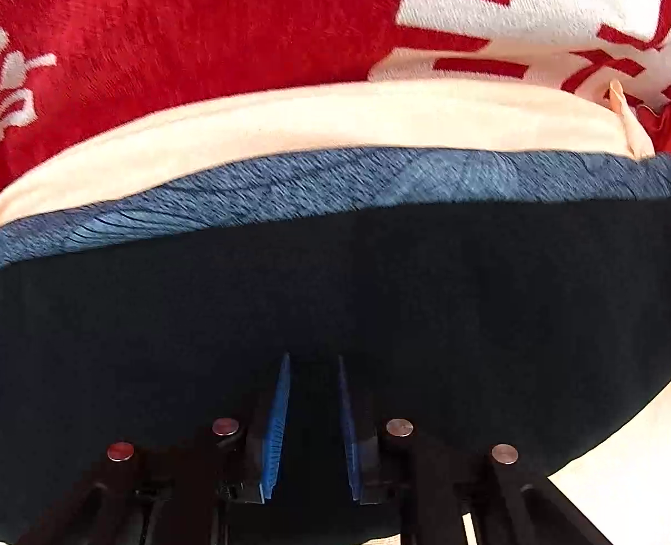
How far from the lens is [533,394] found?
138 millimetres

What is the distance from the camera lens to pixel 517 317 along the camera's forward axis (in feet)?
0.492

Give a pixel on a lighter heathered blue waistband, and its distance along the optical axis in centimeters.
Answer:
[311,183], 15.0 centimeters

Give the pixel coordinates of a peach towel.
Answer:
(255,127)

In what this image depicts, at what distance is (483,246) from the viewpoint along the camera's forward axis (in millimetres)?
157

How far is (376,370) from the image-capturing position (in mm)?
134

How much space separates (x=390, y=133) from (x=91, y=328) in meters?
0.171

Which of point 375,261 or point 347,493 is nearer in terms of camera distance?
point 347,493

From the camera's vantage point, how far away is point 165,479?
0.059 metres

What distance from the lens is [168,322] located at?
136 mm

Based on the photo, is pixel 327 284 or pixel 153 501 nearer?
pixel 153 501

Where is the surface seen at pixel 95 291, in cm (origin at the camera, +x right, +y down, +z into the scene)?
(-11.5, 0.9, 13.6)

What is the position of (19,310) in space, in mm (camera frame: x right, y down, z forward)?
(-172, 21, 127)

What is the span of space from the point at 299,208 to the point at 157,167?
72 mm

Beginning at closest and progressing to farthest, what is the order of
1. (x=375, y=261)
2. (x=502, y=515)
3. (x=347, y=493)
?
(x=502, y=515)
(x=347, y=493)
(x=375, y=261)

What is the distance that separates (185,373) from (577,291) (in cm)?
20.2

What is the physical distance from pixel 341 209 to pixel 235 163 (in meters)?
0.053

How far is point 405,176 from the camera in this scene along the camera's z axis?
6.11 inches

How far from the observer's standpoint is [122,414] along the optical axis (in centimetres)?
11.9
